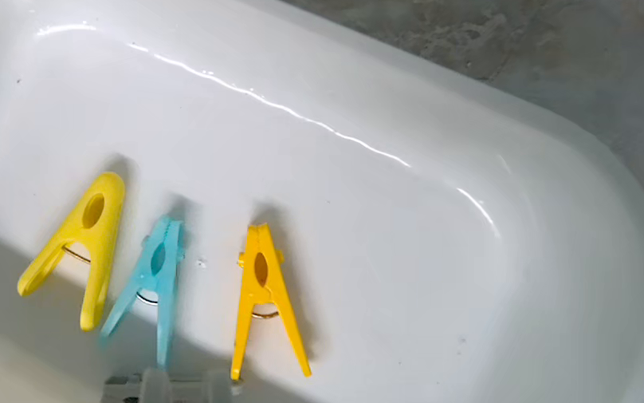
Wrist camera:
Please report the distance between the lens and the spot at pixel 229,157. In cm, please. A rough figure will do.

21 centimetres

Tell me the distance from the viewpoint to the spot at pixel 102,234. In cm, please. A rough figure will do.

20 centimetres

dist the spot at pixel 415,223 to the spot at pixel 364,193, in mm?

22 millimetres

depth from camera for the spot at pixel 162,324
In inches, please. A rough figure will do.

8 inches

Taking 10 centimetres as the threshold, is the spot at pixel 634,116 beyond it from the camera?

Yes

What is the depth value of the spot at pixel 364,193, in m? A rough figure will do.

0.22 metres

